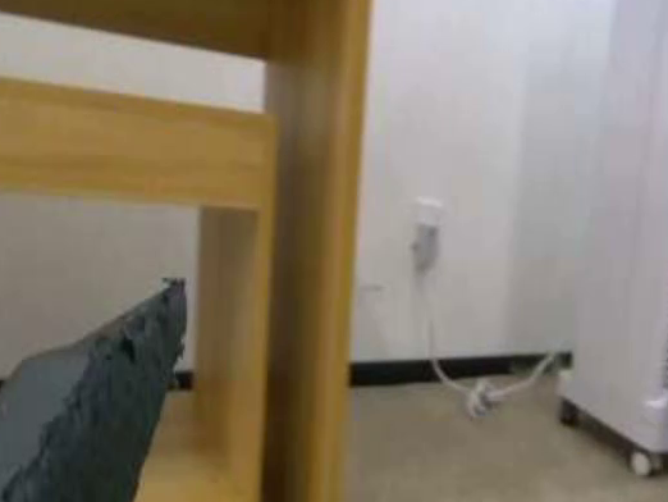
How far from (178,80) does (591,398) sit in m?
1.062

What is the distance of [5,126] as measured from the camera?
26.96 inches

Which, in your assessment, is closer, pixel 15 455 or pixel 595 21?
pixel 15 455

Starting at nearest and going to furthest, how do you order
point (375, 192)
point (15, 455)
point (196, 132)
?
point (15, 455) < point (196, 132) < point (375, 192)

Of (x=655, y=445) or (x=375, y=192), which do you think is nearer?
(x=655, y=445)

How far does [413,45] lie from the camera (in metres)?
1.537

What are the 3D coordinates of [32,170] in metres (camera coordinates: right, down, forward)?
(-0.320, -0.063, 0.697)

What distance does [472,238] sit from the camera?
5.482ft

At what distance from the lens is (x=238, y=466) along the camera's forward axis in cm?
85.2

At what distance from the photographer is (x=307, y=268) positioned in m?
0.869

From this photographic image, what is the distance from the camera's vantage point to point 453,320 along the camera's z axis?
1.679 m

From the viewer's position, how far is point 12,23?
1255mm

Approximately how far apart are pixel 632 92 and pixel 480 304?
1.983 ft

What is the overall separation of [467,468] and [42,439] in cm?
120.1

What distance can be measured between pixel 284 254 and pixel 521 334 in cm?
105.1

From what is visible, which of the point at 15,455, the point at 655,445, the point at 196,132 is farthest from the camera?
the point at 655,445

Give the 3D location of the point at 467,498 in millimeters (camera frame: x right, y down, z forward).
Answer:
(246, 341, 1095)

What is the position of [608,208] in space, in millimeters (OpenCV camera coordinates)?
(615, -72, 1337)

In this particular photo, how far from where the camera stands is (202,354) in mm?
1057

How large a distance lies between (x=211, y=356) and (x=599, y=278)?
0.881 meters

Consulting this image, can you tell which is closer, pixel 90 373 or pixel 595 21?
pixel 90 373

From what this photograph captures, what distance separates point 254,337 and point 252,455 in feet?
0.406

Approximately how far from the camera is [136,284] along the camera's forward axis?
1345 millimetres
